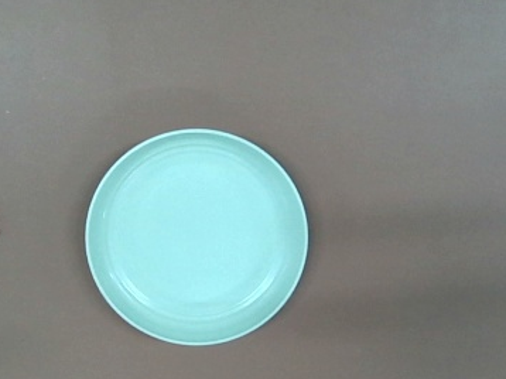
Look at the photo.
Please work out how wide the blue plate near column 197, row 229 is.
0.198 metres
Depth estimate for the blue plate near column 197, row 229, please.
0.508 metres
